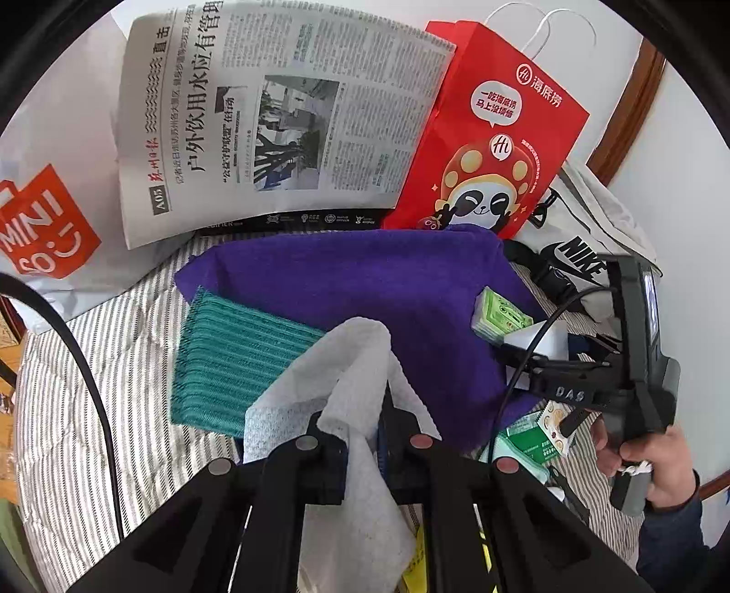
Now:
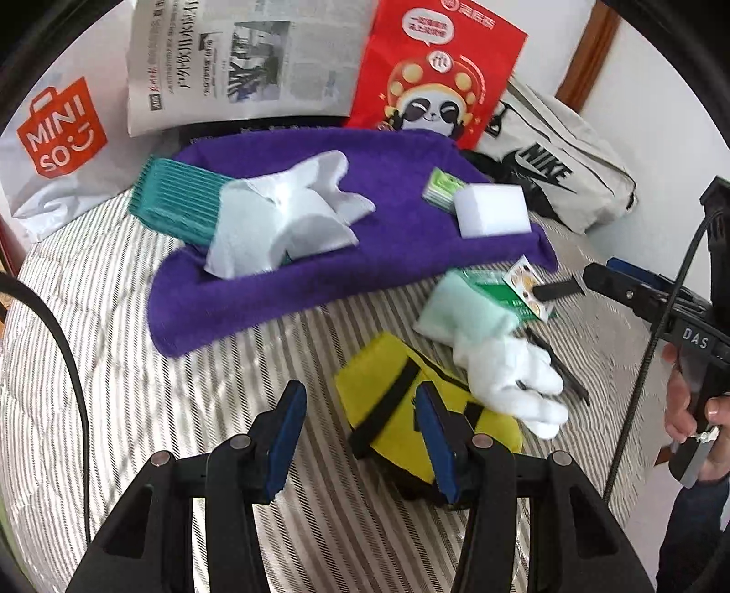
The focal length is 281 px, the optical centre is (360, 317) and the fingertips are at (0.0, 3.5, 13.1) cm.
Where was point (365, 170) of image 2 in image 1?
[409, 283]
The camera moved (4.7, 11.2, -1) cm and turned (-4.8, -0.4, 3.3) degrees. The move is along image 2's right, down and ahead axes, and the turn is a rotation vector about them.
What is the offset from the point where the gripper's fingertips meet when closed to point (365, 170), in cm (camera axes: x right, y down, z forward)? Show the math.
Match in image 1: (409, 283)
Lens distortion: too large to triangulate
Estimated depth ~ 28.7 cm
Right of the camera ~ 0.6 cm
Down from the camera ~ -16.6 cm
From the fingertips = (right, down, depth) - fingertips = (0.6, -16.6, 28.7) - (0.0, 3.5, 13.1) = (0.6, -20.1, 15.6) cm
Between the fingers? no
